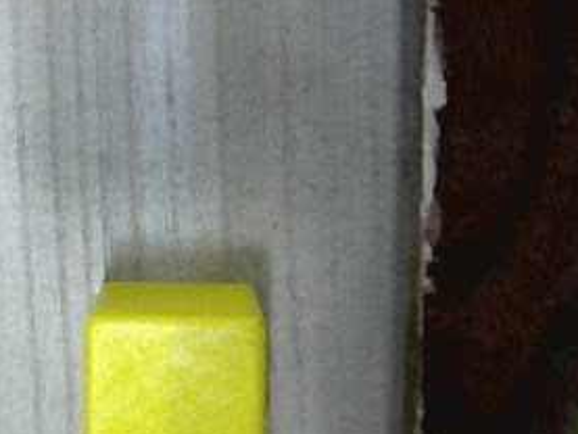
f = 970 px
1. 0.1 meters: is the spot at pixel 508,288 farther than that from the camera?
yes
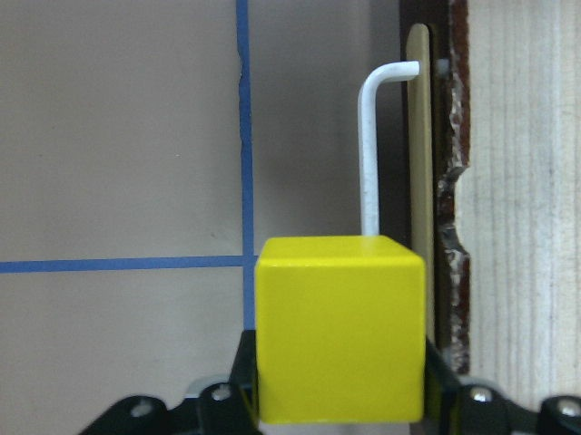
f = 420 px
2. 0.5 meters: is the spot at pixel 563,386 farther than that from the camera?
no
